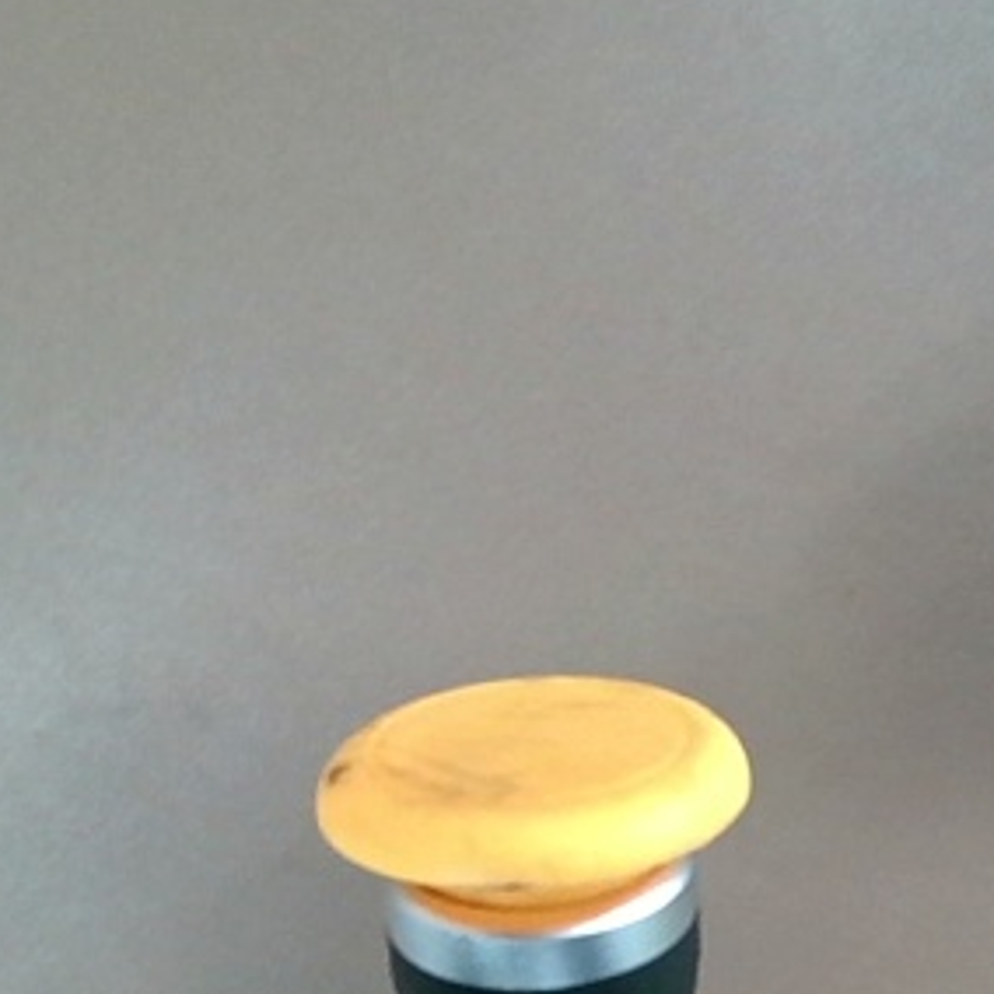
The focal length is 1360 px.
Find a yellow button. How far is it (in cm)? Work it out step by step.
Location: (526, 789)
Endpoints: (320, 792), (747, 792)
Size in the image = 747 − 320 = 427 px
Actual size ≈ 3.8 cm
Depth = focal length × actual size ÷ size in the image = 1360 × 3.8 ÷ 427 = 12.1 cm
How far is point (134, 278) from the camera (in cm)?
23.0
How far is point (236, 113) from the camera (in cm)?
22.4
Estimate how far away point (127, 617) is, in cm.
24.5
